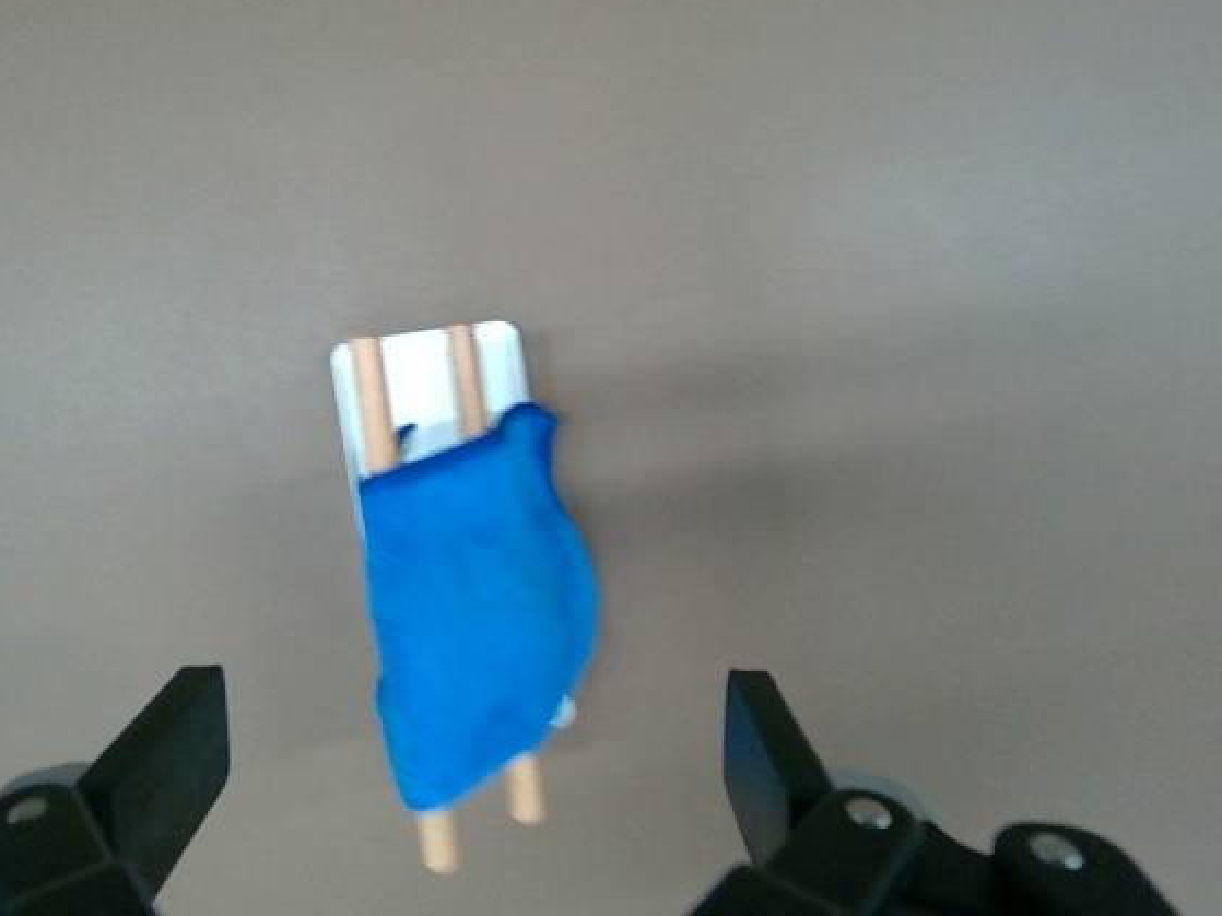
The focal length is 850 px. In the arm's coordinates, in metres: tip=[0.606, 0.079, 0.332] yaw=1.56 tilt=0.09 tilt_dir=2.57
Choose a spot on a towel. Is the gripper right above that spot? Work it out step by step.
Towel: at (482, 578)
Going straight down, the gripper lands at: (484, 536)
Error right in the picture ≈ -0.001 m
Error up in the picture ≈ -0.018 m
Picture right, in the arm's axes = (cos(yaw), sin(yaw)) = (cos(1.56), sin(1.56)) = (0.011, 1.000)
Picture up, in the arm's axes = (-sin(yaw), cos(yaw)) = (-1.000, 0.011)
Move = error right × picture right + error up × picture up = -0.001 × (0.011, 1.000) + (-0.018) × (-1.000, 0.011) = (0.018, -0.001) m
Goal = tip + move = (0.606, 0.079) + (0.018, -0.001) = (0.624, 0.078) m
Distance to move = √(0.018² + (-0.001)²) = 0.018 m
Lined up (within 0.02 m)? 0.018 < 0.02, so yes
